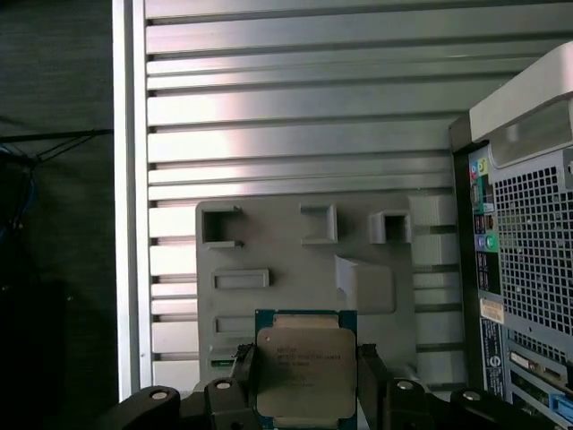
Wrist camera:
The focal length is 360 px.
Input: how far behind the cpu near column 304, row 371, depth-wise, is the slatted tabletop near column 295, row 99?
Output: The additional distance from the camera to the slatted tabletop near column 295, row 99, beyond the cpu near column 304, row 371, is 22.3 cm.
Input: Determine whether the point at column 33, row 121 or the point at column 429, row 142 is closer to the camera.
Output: Between the point at column 33, row 121 and the point at column 429, row 142, the one closer to the camera is the point at column 429, row 142.
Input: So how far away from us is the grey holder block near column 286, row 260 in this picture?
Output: The grey holder block near column 286, row 260 is at a depth of 36.0 cm.
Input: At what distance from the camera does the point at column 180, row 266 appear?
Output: The depth of the point at column 180, row 266 is 37.1 cm.
